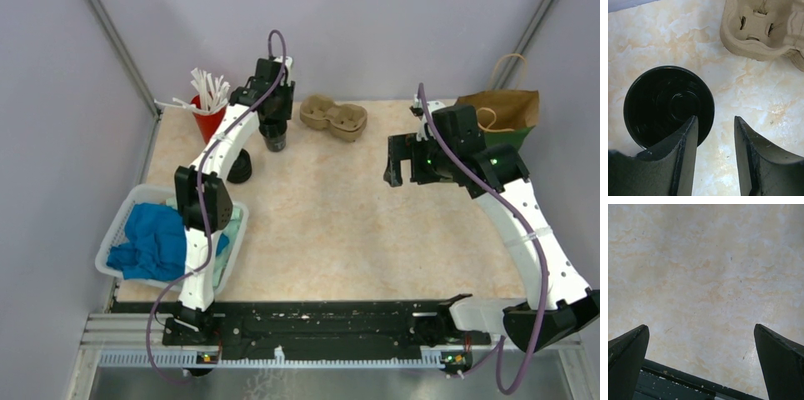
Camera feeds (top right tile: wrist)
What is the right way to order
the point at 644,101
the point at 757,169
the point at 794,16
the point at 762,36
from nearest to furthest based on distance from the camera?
the point at 757,169 < the point at 644,101 < the point at 794,16 < the point at 762,36

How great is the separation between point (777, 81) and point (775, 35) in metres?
0.086

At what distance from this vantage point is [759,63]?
31.3 cm

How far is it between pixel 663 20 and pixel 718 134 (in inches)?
8.95

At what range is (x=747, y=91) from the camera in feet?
1.033

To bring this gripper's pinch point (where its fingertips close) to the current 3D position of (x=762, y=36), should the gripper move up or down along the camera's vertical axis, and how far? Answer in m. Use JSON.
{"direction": "up", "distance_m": 0.117}

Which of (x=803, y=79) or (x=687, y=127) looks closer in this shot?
(x=687, y=127)

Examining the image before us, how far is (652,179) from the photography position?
0.051m

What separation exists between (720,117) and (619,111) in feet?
0.597

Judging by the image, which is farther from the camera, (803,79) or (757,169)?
(803,79)

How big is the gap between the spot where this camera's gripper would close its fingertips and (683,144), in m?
0.063

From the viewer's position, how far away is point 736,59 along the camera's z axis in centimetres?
31.5

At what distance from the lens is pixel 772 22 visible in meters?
0.273

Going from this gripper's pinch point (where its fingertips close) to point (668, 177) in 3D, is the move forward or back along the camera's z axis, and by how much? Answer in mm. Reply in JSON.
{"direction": "back", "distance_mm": 91}

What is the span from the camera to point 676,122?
0.915ft

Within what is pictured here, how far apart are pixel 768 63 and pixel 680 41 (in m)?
0.163

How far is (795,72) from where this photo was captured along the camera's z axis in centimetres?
31.1

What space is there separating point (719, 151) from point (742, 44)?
7.47 inches

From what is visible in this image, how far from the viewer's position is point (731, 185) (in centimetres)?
31.9

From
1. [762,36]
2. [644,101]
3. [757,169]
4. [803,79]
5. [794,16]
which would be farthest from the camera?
[803,79]

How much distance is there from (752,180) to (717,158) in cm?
25.7

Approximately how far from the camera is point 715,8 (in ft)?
1.031

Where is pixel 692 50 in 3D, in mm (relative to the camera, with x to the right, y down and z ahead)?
(-23, -85, 317)

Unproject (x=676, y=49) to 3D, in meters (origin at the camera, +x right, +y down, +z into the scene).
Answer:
(-0.052, -0.086, 0.318)

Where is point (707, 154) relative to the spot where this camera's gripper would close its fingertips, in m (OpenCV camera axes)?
(-0.006, 0.082, 0.171)

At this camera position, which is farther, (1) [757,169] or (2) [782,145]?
(2) [782,145]

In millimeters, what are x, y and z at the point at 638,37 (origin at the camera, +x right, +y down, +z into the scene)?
(-119, -108, 320)
